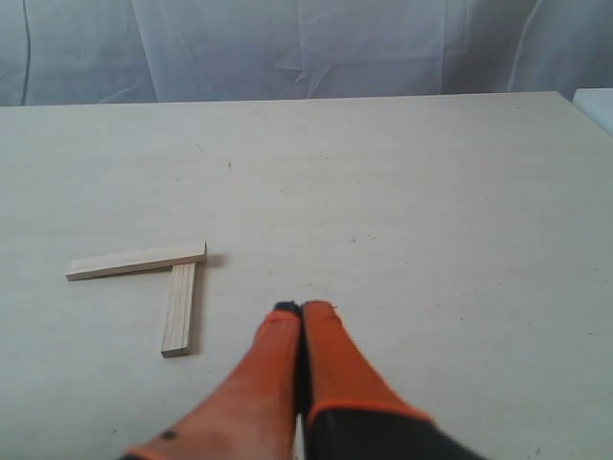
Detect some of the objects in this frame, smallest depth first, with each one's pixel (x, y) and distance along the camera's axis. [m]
- wooden stick: [176, 340]; 0.325 m
- wooden stick: [164, 257]; 0.389 m

